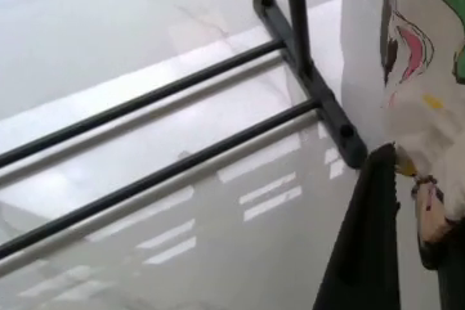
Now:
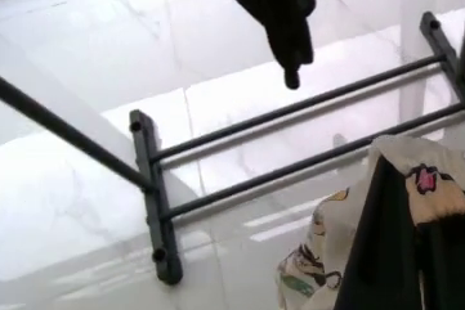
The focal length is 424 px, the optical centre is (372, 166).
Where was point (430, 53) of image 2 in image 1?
[267, 39]
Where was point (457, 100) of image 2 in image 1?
[305, 98]
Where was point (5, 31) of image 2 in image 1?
out of view
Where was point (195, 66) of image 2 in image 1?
out of view
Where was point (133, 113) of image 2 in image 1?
out of view
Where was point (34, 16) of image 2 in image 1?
out of view
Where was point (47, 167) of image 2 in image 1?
out of view
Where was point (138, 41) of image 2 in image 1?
out of view
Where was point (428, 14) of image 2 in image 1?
out of view
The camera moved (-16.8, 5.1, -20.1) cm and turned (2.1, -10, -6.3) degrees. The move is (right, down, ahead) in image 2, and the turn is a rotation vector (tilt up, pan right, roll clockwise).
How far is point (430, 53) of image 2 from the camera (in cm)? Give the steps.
Match in image 1: (267, 39)
Lens distortion: small
With the camera's turn undone = (267, 39) rotated by (-2.1, 10, 6.3) degrees = (357, 52)
Parallax in x = 357 - 430 = -73 px
Pixels from centre = 357 - 372 = -15 px
Depth = (focal length · move right - pixels from centre · move ahead) / parallax = (424 · (-16.8) - (-15) · (-20.1)) / (-73) = (-7123.2 - 301.5) / (-73) = -7424.7 / (-73) = 101.7 cm
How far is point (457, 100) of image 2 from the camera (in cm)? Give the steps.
Match in image 1: (305, 98)
Lens distortion: small
With the camera's turn undone = (305, 98) rotated by (-2.1, 10, 6.3) degrees = (386, 112)
Parallax in x = 386 - 457 = -71 px
Pixels from centre = 386 - 372 = 14 px
Depth = (focal length · move right - pixels from centre · move ahead) / parallax = (424 · (-16.8) - 14 · (-20.1)) / (-71) = (-7123.2 - (-281.4)) / (-71) = -6841.8 / (-71) = 96.4 cm
